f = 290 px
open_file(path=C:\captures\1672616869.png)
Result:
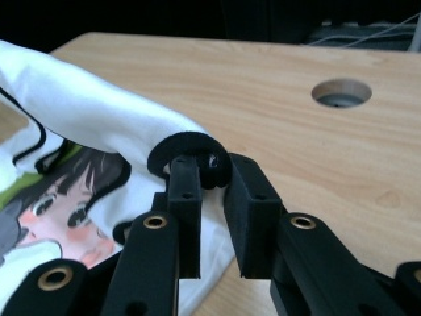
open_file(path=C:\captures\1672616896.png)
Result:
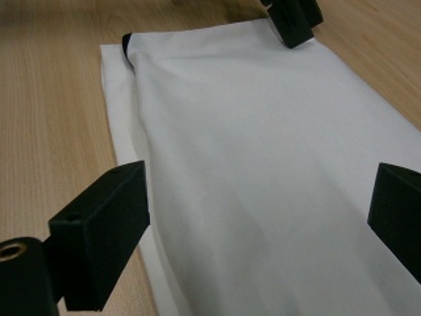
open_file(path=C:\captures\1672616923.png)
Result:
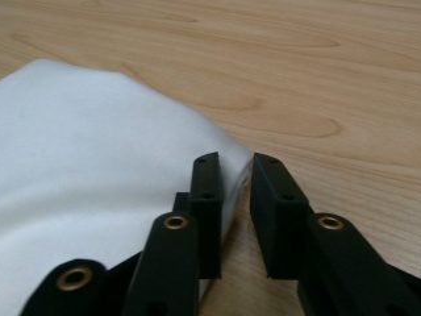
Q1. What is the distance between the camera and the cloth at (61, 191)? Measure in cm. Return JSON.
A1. {"value_cm": 9.8}

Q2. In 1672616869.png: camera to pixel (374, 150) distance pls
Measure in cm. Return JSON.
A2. {"value_cm": 21.9}

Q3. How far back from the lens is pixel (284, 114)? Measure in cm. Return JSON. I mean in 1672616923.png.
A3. {"value_cm": 14.9}

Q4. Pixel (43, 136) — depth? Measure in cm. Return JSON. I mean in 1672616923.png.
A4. {"value_cm": 12.6}

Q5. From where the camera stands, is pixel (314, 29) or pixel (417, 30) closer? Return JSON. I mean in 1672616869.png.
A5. {"value": "pixel (417, 30)"}

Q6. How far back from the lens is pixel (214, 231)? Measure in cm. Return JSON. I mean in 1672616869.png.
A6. {"value_cm": 18.4}

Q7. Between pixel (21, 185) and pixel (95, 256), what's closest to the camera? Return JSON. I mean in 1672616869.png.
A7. {"value": "pixel (95, 256)"}

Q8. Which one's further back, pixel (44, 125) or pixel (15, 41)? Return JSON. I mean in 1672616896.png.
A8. {"value": "pixel (15, 41)"}

